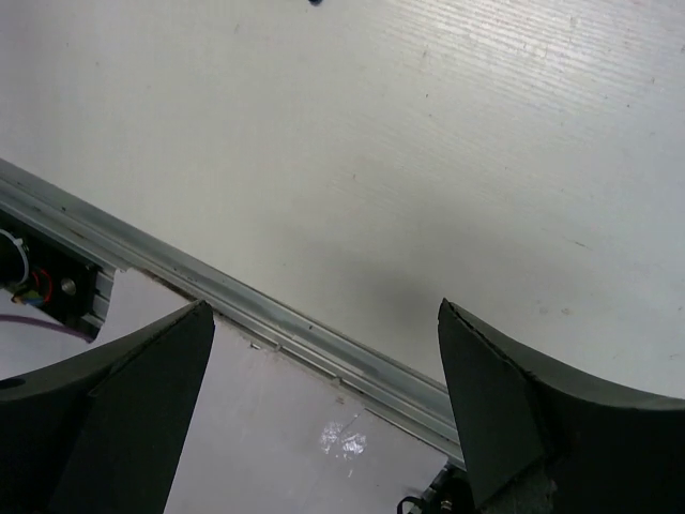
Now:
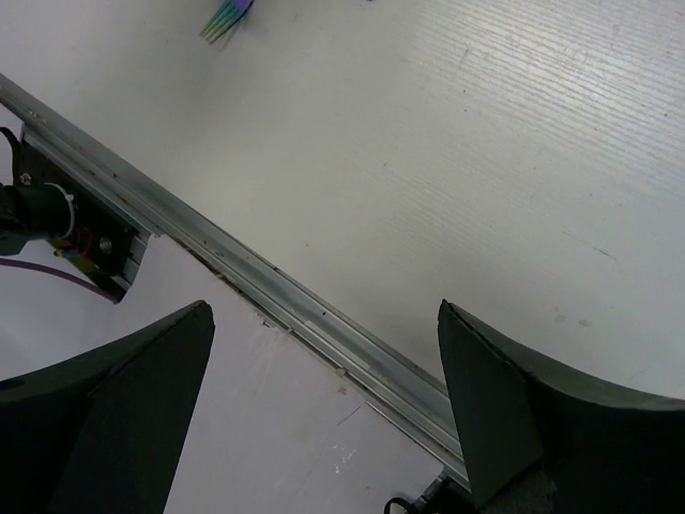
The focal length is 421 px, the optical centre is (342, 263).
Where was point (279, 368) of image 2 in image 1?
[274, 386]
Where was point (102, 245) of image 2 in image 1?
[64, 287]
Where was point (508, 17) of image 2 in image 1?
[464, 15]
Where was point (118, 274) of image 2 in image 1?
[87, 313]
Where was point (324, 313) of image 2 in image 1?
[311, 326]
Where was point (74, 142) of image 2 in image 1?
[10, 179]
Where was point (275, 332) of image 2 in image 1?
[264, 353]
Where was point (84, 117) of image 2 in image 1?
[16, 151]
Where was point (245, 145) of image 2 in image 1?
[203, 168]
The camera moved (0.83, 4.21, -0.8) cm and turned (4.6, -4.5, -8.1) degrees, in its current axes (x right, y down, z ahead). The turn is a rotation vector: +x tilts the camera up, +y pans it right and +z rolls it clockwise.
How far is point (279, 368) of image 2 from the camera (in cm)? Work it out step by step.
In image 1: (274, 386)
Lens distortion: small
Corrected for the turn = (274, 386) rotated by (-4.6, 4.5, 8.1) degrees = (287, 413)
Parallax in y = 413 - 368 = 45 px
Pixels from centre = 413 - 263 = 150 px
Depth = (focal length * move down - pixels from centre * move ahead) / parallax = (421 * 4.21 - 150 * (-0.8)) / 45 = (1772.41 - (-120)) / 45 = 1892.41 / 45 = 42.1 cm
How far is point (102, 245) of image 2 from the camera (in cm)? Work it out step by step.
In image 1: (64, 287)
Lens distortion: small
Corrected for the turn = (64, 287) rotated by (-4.6, 4.5, 8.1) degrees = (105, 283)
Parallax in y = 283 - 245 = 38 px
Pixels from centre = 283 - 263 = 20 px
Depth = (focal length * move down - pixels from centre * move ahead) / parallax = (421 * 4.21 - 20 * (-0.8)) / 38 = (1772.41 - (-16)) / 38 = 1788.41 / 38 = 47.1 cm
